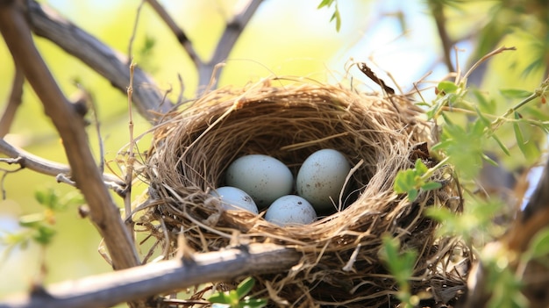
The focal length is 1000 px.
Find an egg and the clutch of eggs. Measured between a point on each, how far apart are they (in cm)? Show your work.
Egg: at (260, 178), depth: about 44.9 cm
Clutch of eggs: at (281, 184), depth: about 45.3 cm
Offset in the image plane: about 0.9 cm
Depth offset = 45.3 - 44.9 = 0.4 cm
Distance = sqrt(offset in the image plane^2 + depth offset^2) = sqrt(0.9^2 + 0.4^2) = 1.0 cm
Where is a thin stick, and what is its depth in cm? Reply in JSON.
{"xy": [131, 160], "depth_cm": 39.3}
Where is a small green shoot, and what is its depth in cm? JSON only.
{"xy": [415, 181], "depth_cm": 34.3}
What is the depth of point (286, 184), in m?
0.456
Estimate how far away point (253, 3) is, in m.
0.519
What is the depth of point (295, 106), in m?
0.458
